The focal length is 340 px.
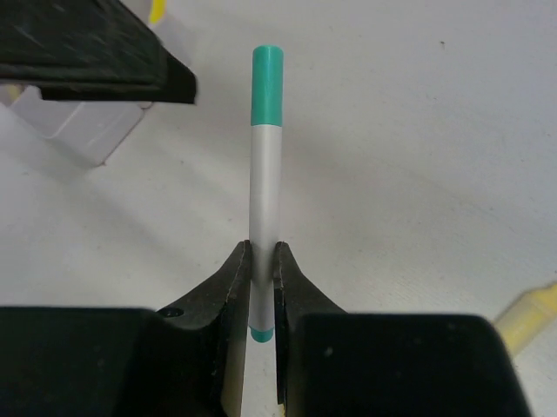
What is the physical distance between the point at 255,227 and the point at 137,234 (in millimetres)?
271

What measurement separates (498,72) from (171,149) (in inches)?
14.00

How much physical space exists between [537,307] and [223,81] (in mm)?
385

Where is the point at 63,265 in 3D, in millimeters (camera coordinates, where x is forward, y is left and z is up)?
(380, 243, -58)

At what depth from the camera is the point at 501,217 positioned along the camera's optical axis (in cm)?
29.3

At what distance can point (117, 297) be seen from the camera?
351mm

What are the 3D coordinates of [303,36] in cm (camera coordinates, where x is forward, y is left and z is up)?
(40.6, -2.9, 21.2)

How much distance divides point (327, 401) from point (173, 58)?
0.176 m

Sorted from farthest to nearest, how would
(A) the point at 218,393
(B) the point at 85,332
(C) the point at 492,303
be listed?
(C) the point at 492,303
(A) the point at 218,393
(B) the point at 85,332

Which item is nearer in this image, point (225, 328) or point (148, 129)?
point (225, 328)

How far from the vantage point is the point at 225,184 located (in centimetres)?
36.5

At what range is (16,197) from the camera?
1.408ft

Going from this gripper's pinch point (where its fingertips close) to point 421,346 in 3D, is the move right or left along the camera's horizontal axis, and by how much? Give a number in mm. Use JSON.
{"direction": "right", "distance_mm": 20}

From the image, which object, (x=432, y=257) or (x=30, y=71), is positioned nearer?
(x=30, y=71)

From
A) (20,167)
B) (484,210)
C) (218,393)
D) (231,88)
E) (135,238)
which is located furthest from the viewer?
(20,167)

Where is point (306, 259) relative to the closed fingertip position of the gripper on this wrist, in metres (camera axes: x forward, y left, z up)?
(0.170, -0.032, -0.026)

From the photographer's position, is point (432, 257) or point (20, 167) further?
point (20, 167)

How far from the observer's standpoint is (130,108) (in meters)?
0.402

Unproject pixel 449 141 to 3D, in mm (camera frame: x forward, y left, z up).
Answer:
(324, -164, 70)

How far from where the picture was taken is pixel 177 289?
1.114 ft

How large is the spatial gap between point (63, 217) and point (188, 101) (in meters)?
0.315

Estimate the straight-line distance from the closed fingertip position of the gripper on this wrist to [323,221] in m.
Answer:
0.185

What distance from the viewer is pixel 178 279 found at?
1.124ft

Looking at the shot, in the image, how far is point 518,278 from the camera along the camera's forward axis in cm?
27.5

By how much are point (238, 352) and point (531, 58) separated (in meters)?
0.401

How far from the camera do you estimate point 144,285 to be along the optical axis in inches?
13.75

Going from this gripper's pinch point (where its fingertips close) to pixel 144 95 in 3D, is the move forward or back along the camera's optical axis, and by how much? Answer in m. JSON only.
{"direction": "forward", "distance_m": 0.022}
